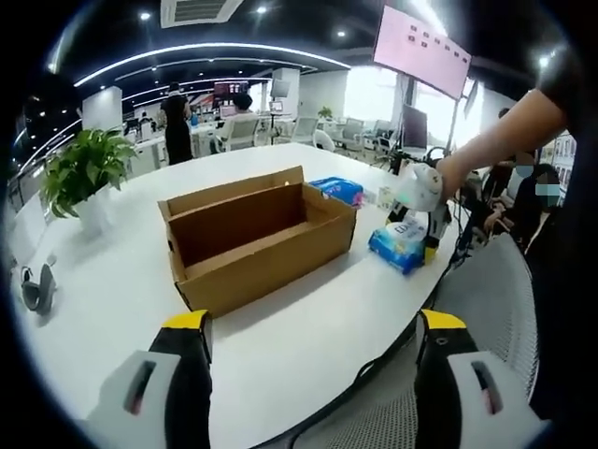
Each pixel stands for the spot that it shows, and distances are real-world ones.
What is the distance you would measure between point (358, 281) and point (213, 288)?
0.730 ft

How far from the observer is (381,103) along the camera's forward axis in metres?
4.099

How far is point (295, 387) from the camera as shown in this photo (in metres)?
0.168

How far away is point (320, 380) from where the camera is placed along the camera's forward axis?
178 millimetres

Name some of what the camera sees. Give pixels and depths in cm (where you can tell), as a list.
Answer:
- open cardboard box (257, 238): 38.6 cm
- blue tissue pack (338, 189): 47.8 cm
- white table (112, 310)
- potted plant (81, 179)

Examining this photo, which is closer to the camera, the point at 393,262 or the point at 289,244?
the point at 289,244

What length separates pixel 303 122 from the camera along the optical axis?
257.2 centimetres

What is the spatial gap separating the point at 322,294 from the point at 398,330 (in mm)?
128

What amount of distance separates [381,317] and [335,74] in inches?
256.76

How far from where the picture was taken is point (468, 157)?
0.231m

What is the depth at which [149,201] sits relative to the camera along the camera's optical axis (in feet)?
1.649

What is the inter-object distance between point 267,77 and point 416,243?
7.365 meters

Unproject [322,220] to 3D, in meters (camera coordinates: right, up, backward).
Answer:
(0.025, 0.015, -0.404)

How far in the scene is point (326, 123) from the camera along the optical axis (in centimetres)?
388.3

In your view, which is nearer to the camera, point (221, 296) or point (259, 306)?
point (221, 296)

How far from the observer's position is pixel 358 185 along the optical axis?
0.515 meters

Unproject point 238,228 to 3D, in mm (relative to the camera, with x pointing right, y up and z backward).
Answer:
(-135, -2, -356)
